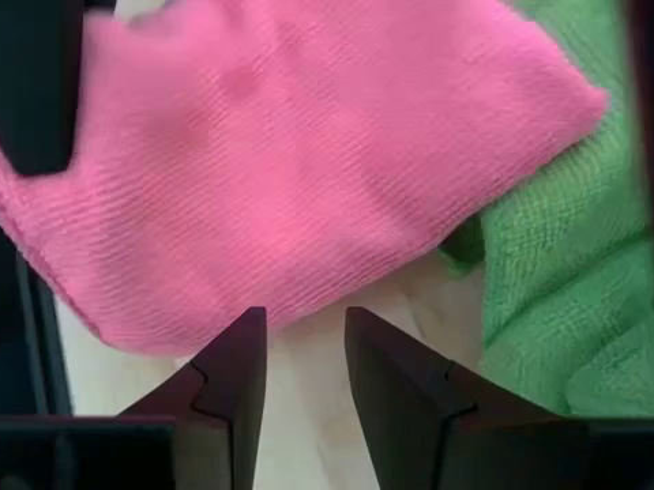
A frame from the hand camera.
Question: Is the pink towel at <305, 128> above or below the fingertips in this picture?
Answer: Above.

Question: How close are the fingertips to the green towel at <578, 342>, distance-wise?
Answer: ~6.7cm.

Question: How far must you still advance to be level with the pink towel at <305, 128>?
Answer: ~3.4cm.

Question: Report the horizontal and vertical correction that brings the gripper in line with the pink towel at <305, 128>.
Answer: 0.1cm to the left, 4.3cm up.

